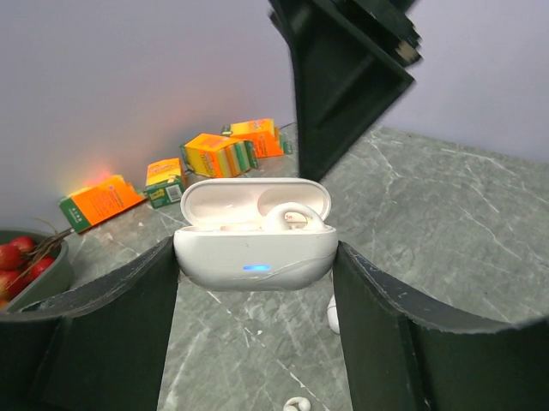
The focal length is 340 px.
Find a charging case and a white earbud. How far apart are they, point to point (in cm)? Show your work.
Charging case: pixel (226, 253), depth ≈ 12.9 cm
White earbud: pixel (275, 222), depth ≈ 13.3 cm
Offset in the image plane ≈ 2.2 cm
Depth offset = 13.3 - 12.9 = 0.4 cm
Straight-line distance = √(offset in the image plane² + depth offset²) = √(2.2² + 0.4²) = 2.2 cm
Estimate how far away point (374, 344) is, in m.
0.086
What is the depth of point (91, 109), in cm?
65.0
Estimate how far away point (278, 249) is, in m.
0.130
